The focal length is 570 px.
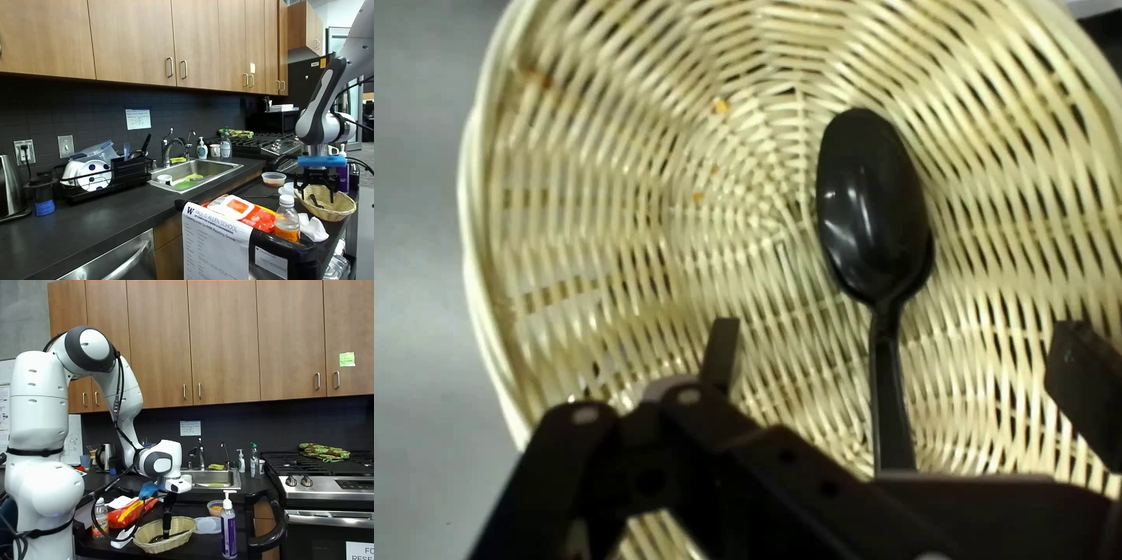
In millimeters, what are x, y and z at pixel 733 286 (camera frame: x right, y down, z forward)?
(-5, 2, 196)

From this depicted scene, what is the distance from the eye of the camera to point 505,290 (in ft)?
0.505

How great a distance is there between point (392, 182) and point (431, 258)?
148 millimetres

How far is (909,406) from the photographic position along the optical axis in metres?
0.197

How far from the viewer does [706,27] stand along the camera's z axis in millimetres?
149

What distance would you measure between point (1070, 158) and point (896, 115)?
51 mm

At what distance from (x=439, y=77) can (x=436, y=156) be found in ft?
0.438

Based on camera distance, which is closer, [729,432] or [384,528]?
[729,432]

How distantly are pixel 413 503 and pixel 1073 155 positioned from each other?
1.436 m

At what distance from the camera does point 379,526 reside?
1.262 metres

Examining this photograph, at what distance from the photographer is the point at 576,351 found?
0.564 feet

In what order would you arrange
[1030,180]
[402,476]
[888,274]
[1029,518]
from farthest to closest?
1. [402,476]
2. [888,274]
3. [1030,180]
4. [1029,518]

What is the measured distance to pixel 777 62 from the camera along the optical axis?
0.529 ft

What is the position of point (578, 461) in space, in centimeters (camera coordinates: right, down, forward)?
(-2.7, 3.0, 9.6)

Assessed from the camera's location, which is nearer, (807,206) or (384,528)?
(807,206)

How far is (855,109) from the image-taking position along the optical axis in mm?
169

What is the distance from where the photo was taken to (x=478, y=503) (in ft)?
4.020

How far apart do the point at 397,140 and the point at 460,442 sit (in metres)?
0.588

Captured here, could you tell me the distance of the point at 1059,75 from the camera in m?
0.123

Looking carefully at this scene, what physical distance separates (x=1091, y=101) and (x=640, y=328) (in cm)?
14.0

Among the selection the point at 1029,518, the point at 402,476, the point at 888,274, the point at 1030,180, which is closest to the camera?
the point at 1029,518

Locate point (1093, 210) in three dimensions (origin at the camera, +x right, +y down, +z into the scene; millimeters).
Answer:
(83, -17, 132)

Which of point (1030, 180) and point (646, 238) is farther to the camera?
point (646, 238)
